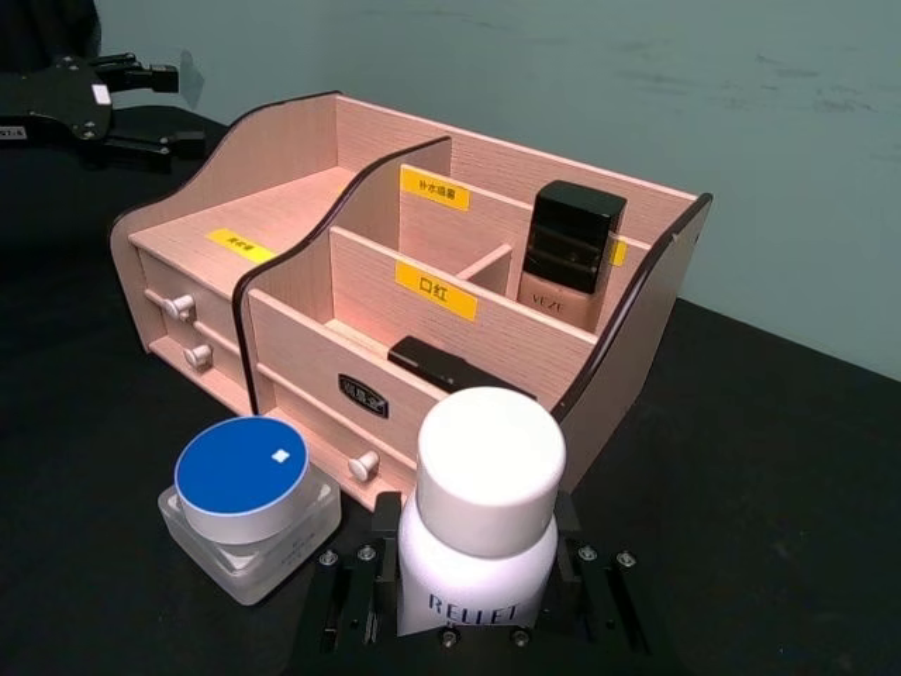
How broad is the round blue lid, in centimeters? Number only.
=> 5.2
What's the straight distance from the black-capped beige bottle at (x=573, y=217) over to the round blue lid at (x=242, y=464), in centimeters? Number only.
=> 17.7
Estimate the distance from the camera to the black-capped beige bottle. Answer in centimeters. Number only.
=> 24.5
